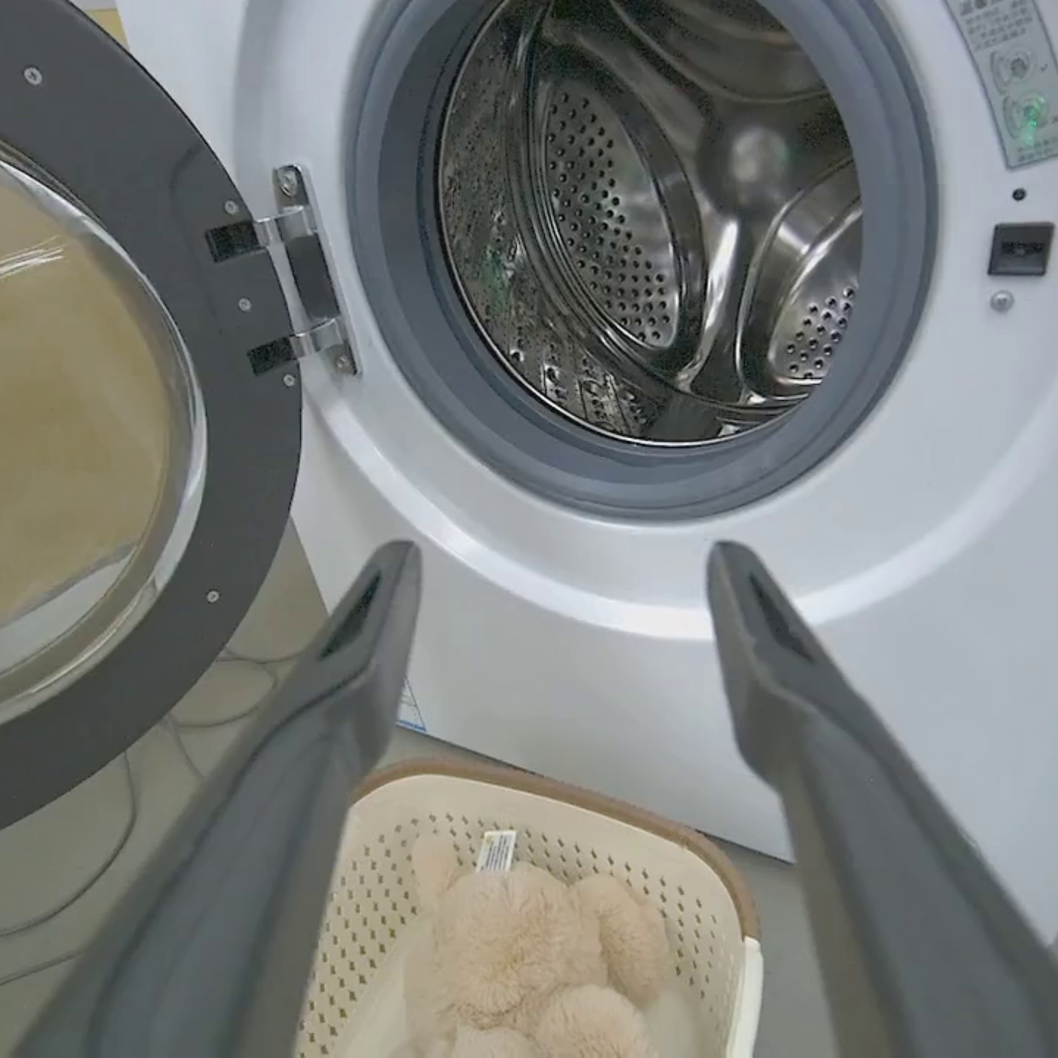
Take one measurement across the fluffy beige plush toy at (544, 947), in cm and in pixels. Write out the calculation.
Actual span ≈ 16.3 cm
Endpoints: (418, 947), (666, 947)
Span in the image = 666 - 418 = 248 px
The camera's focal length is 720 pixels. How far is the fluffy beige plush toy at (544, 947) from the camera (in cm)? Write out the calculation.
Depth = focal length · actual span / span in the image = 720 · 16.3 / 248 = 47.3 cm
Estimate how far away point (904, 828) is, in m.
0.07
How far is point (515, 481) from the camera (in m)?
0.51
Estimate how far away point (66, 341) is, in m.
0.41
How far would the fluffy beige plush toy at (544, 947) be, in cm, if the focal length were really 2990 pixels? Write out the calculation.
Depth = focal length · actual span / span in the image = 2990 · 16.3 / 248 = 196.5 cm
